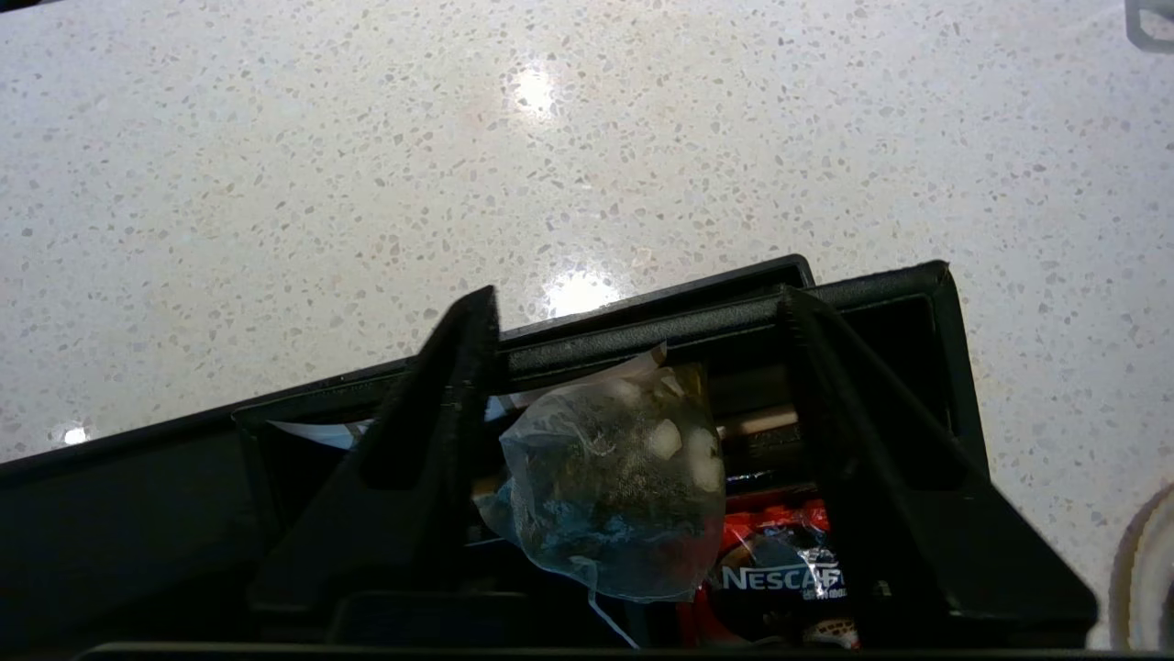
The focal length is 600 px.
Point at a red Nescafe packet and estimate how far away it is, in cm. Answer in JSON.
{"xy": [780, 568], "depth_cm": 15.6}
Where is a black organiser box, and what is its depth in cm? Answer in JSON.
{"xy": [641, 339], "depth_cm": 12.8}
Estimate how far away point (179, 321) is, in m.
0.233
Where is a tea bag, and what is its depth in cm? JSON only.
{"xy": [614, 487], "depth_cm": 11.4}
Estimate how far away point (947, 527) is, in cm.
7.7
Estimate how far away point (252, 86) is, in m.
0.246
